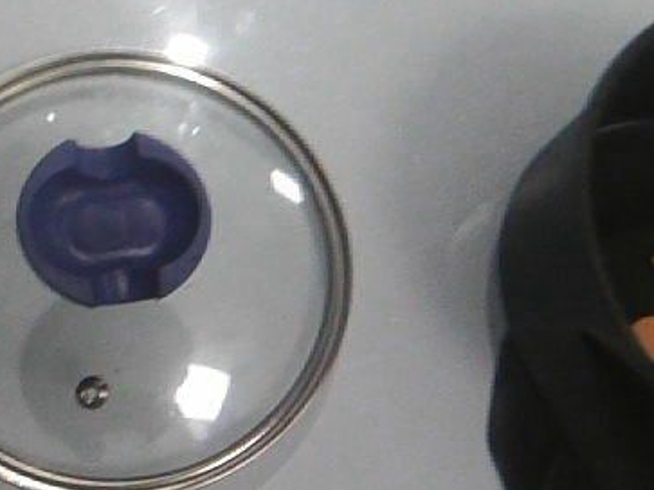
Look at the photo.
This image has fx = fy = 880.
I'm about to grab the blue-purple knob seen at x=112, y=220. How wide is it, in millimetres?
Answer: ~59 mm
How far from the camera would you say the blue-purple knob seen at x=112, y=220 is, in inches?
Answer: ~11.2 in
